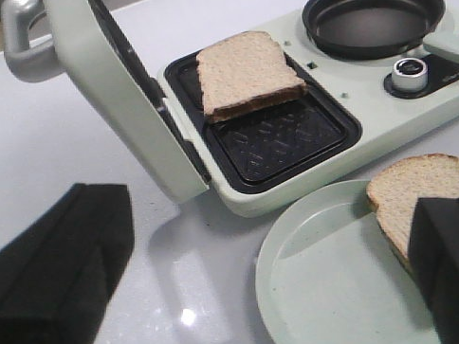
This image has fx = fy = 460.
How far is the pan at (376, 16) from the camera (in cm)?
52.6
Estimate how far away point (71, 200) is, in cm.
9.6
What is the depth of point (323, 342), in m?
0.351
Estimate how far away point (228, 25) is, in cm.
73.7
